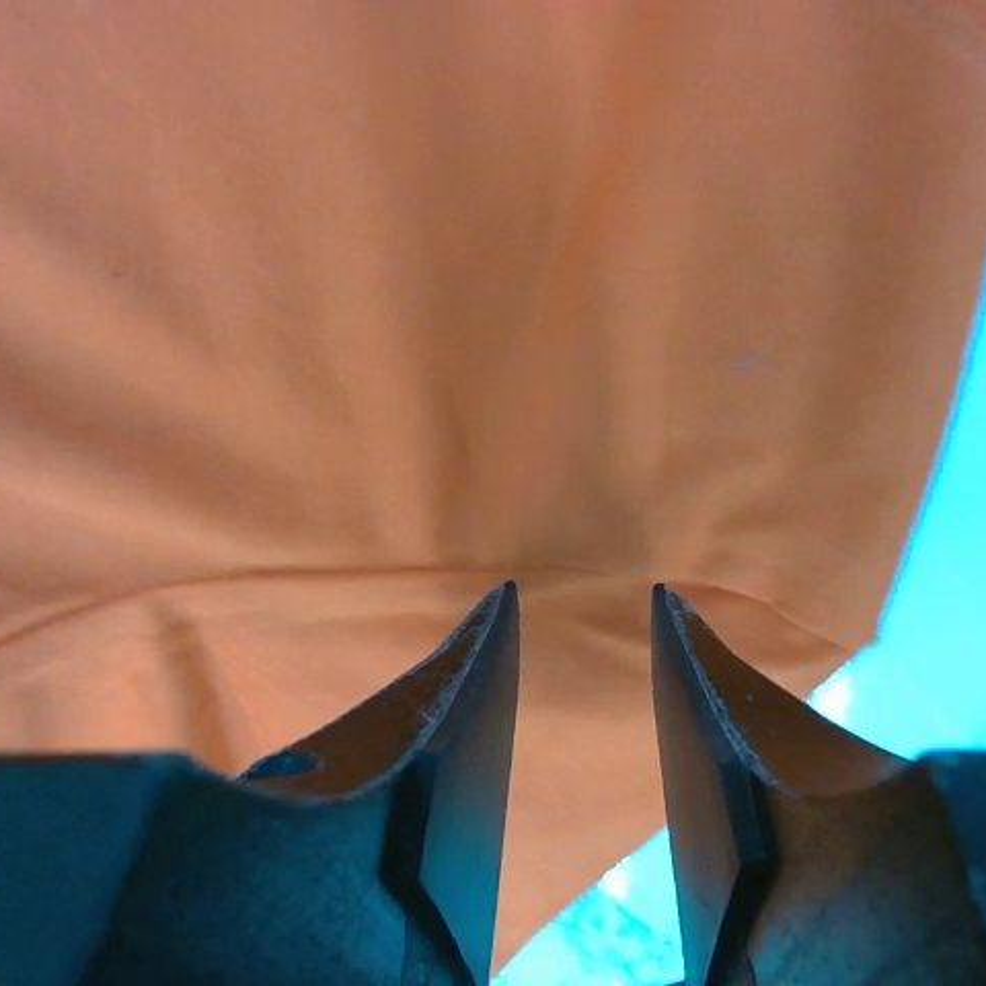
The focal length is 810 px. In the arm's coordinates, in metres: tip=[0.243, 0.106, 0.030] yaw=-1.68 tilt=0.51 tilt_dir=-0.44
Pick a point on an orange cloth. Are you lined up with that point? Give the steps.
Orange cloth: pixel (358, 313)
Where the gripper would land: (569, 565)
Offset right in the picture ≈ -0.036 m
Offset up in the picture ≈ 0.052 m
Picture right, in the arm's axes = (cos(yaw), sin(yaw)) = (cos(-1.68), sin(-1.68)) = (-0.109, -0.994)
Picture up, in the arm's axes = (-sin(yaw), cos(yaw)) = (0.994, -0.109)
Move = offset right × picture right + offset up × picture up = -0.036 × (-0.109, -0.994) + 0.052 × (0.994, -0.109) = (0.056, 0.030) m
New position = tip + move = (0.243, 0.106) + (0.056, 0.030) = (0.299, 0.136) m
Distance to move = √(0.056² + 0.030²) = 0.064 m
Lined up (within 0.02 m)? 0.064 ≥ 0.02, so no
